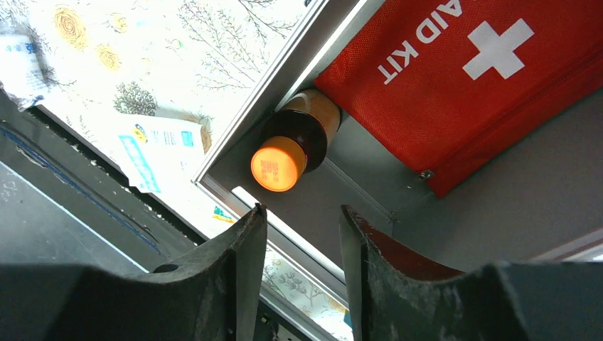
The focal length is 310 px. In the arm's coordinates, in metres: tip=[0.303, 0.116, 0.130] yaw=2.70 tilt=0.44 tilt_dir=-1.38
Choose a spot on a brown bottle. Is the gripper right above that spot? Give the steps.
Brown bottle: at (301, 131)
Going straight down, the gripper lands at: (340, 134)
Gap right in the picture ≈ -0.016 m
Gap up in the picture ≈ 0.019 m
Picture right, in the arm's axes = (cos(yaw), sin(yaw)) = (cos(2.70), sin(2.70)) = (-0.904, 0.427)
Picture up, in the arm's axes = (-sin(yaw), cos(yaw)) = (-0.427, -0.904)
Move = gap right × picture right + gap up × picture up = -0.016 × (-0.904, 0.427) + 0.019 × (-0.427, -0.904) = (0.006, -0.024) m
Goal = tip + move = (0.303, 0.116) + (0.006, -0.024) = (0.309, 0.092) m
Distance to move = √(0.006² + (-0.024)²) = 0.025 m
Lined up (within 0.02 m)? 0.025 ≥ 0.02, so no
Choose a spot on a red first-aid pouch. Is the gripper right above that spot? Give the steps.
Red first-aid pouch: at (483, 79)
Going straight down, the gripper lands at: (340, 134)
Gap right in the picture ≈ 0.088 m
Gap up in the picture ≈ 0.046 m
Picture right, in the arm's axes = (cos(yaw), sin(yaw)) = (cos(2.70), sin(2.70)) = (-0.904, 0.427)
Picture up, in the arm's axes = (-sin(yaw), cos(yaw)) = (-0.427, -0.904)
Move = gap right × picture right + gap up × picture up = 0.088 × (-0.904, 0.427) + 0.046 × (-0.427, -0.904) = (-0.099, -0.004) m
Goal = tip + move = (0.303, 0.116) + (-0.099, -0.004) = (0.204, 0.112) m
Distance to move = √((-0.099)² + (-0.004)²) = 0.099 m
Lined up (within 0.02 m)? 0.099 ≥ 0.02, so no
